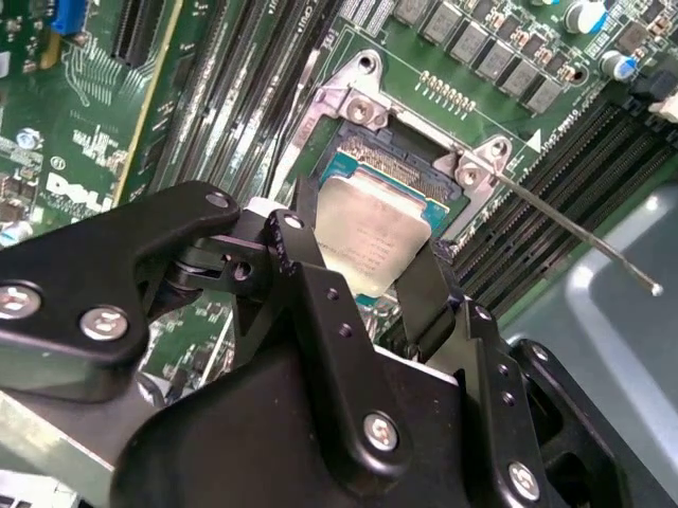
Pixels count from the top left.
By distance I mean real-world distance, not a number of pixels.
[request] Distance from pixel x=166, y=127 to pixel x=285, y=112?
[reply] 40 mm.
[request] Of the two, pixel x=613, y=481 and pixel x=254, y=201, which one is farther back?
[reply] Pixel x=254, y=201.
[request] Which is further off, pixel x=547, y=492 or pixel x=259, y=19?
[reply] Pixel x=259, y=19.
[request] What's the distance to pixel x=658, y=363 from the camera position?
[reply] 136 mm.
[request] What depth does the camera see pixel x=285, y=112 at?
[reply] 144 mm.
